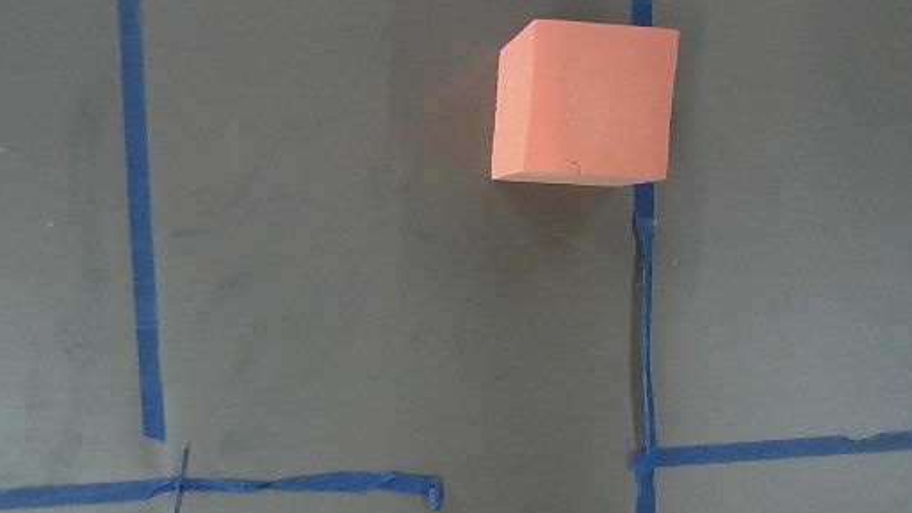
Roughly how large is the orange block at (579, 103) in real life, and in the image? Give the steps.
Physical size ≈ 7.5 cm
Endpoints: (498, 97), (670, 110)
Apparent size = √((670 - 498)² + (110 - 97)²) = 172 px
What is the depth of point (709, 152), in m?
0.396
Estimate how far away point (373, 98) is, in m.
0.380
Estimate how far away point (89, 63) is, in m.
0.367
